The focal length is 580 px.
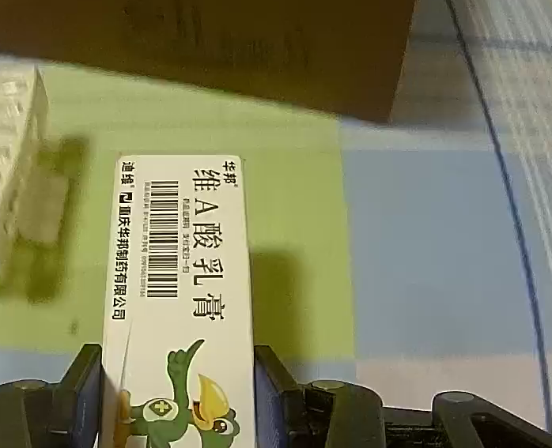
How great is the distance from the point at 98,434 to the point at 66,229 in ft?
0.45

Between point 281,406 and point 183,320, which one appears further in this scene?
point 183,320

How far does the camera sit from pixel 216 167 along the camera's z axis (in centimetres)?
16.0

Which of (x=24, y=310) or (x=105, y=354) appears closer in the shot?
(x=105, y=354)

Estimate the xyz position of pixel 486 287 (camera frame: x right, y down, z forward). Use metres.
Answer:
(0.085, 0.025, 0.227)

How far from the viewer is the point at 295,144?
0.865 feet

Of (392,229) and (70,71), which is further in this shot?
(70,71)

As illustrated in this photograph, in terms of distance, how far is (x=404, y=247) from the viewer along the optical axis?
23.7cm

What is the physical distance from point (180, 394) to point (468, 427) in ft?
0.22

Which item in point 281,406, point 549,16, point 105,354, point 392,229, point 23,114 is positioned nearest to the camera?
point 281,406

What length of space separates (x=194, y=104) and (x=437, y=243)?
129 mm

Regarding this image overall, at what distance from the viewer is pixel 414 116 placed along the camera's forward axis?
27.4 cm

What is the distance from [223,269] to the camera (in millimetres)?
144

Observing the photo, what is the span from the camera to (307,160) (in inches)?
10.18

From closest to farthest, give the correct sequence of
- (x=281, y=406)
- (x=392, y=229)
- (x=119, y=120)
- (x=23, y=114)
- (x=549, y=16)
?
1. (x=281, y=406)
2. (x=23, y=114)
3. (x=392, y=229)
4. (x=119, y=120)
5. (x=549, y=16)

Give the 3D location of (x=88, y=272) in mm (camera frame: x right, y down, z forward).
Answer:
(-74, 20, 227)

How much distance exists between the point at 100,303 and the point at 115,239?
3.32 inches

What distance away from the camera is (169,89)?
28.1cm

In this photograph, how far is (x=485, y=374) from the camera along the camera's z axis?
208 mm

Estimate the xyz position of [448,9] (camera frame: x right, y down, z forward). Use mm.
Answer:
(103, -122, 319)

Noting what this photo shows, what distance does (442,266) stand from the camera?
0.23 m

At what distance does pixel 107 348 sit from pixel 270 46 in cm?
16.0

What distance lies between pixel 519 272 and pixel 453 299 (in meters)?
0.03
